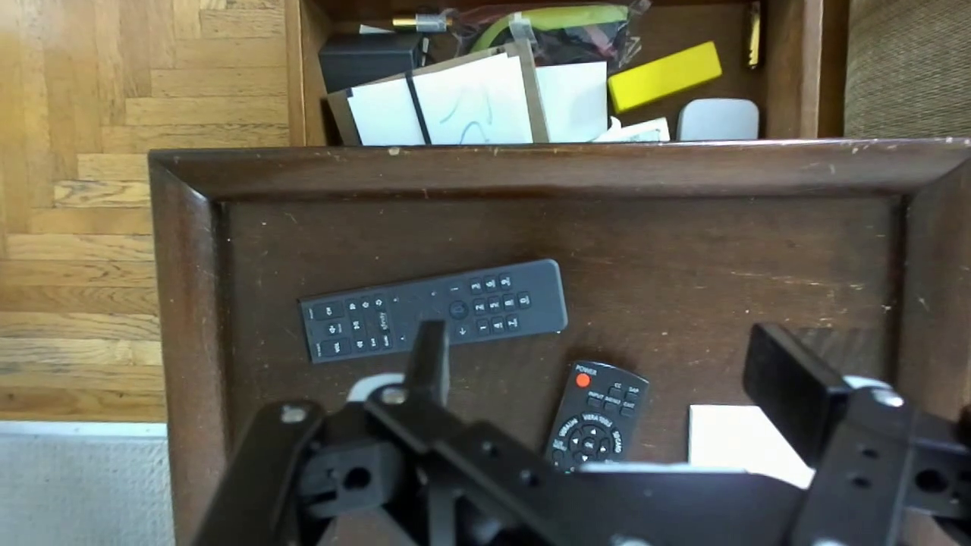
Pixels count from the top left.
Any idea how wide the yellow block at x=665, y=76 is, in centimetres?
3.0 cm
How long is the yellow block at x=665, y=76, in centimetres?
8.4 cm
Camera-to-long remote at x=595, y=417 range, in centimetres?
34.9 cm
Depth to the plain remote at x=485, y=299, please. Measure in centimetres.
34.8 cm
distance from camera to the yellow block at x=665, y=76, in centimetres?
43.0 cm
